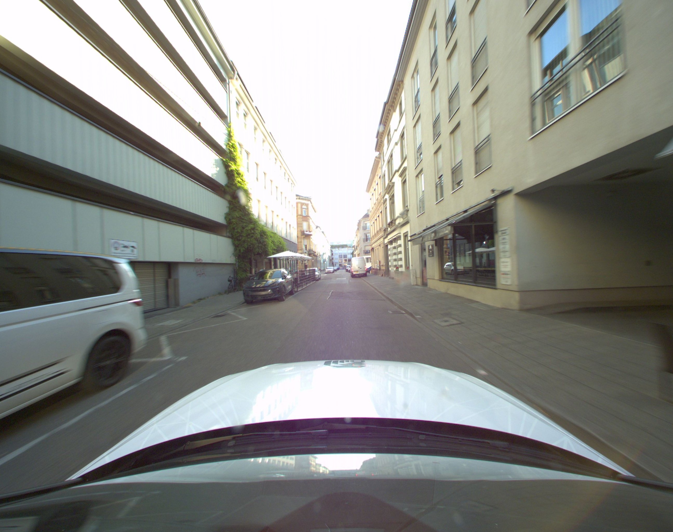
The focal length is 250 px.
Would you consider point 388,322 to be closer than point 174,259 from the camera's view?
Yes

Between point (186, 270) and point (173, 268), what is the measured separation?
24.3 inches

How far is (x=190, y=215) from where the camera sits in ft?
41.0

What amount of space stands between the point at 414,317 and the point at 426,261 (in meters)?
6.68

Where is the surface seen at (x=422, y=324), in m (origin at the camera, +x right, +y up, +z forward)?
(2.24, -1.63, 6.97)

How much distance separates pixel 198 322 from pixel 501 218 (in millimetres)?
9780

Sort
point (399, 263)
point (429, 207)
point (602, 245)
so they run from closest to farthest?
point (602, 245) < point (429, 207) < point (399, 263)

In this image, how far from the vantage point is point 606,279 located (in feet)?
21.3

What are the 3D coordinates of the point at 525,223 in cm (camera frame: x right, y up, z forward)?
(478, 105, 653)

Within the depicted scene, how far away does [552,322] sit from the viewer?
5.35 m

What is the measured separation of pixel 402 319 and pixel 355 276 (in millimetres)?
25599

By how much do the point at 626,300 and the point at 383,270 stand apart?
900 inches

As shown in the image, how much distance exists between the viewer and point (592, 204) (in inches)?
256

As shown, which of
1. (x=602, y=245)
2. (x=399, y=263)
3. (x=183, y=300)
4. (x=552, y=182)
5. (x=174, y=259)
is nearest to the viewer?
(x=552, y=182)

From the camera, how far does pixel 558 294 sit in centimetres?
651

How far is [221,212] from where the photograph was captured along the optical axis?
15.4 metres

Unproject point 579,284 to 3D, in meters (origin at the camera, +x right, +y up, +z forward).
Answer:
(6.17, -0.51, 6.51)

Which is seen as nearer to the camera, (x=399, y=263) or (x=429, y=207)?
(x=429, y=207)

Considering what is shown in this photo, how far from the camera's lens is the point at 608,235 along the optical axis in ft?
21.4

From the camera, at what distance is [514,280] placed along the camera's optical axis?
6.63 metres

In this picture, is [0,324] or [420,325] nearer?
[0,324]

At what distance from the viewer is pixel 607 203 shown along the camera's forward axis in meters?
6.49

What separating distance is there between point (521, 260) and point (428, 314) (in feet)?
9.32
